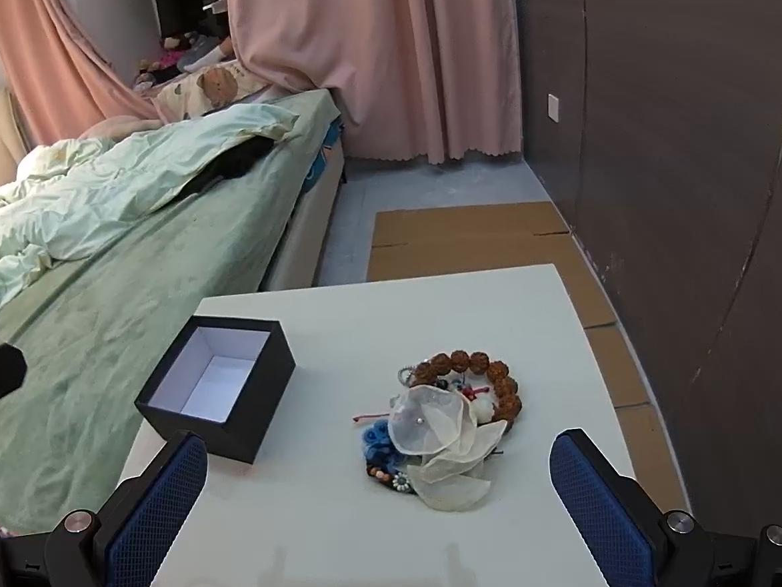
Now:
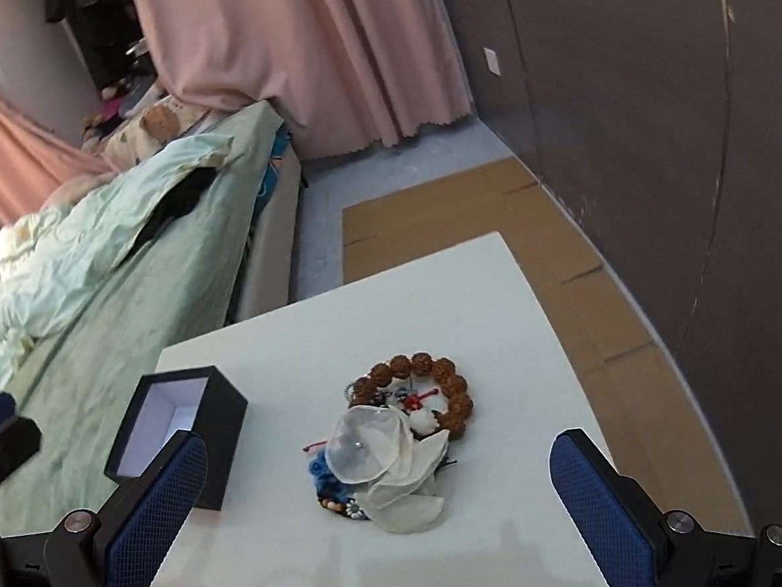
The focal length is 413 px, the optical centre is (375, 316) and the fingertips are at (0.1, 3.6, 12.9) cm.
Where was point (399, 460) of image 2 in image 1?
[460, 439]
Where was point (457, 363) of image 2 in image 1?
[509, 368]
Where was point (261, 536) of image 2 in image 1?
[296, 496]
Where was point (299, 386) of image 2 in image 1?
[348, 362]
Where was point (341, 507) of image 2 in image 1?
[389, 477]
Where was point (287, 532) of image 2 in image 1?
[323, 495]
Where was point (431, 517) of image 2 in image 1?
[475, 498]
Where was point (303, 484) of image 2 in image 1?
[347, 452]
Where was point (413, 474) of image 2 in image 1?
[472, 454]
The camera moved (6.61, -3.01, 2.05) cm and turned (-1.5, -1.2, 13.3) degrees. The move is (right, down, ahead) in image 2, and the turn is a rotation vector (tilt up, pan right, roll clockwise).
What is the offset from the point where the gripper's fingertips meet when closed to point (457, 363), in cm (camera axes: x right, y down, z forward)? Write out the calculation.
Match in image 1: (509, 368)
Lens distortion: too large to triangulate
Depth by eye ≈ 33.0 cm
Right of the camera ≈ 6.7 cm
Down from the camera ≈ 3.8 cm
From the fingertips = (right, down, depth) − fingertips = (6.7, 3.8, 33.0) − (0.1, 3.6, 12.9) = (6.6, 0.2, 20.1) cm
Between the fingers? no
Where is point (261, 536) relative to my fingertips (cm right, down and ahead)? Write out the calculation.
Match in image 1: (296, 496)
Lens distortion: too large to triangulate
Depth by eye ≈ 27.9 cm
Right of the camera ≈ -8.9 cm
Down from the camera ≈ 17.1 cm
From the fingertips = (right, down, depth) − fingertips = (-8.9, 17.1, 27.9) − (0.1, 3.6, 12.9) = (-9.0, 13.5, 15.0) cm
Between the fingers? no
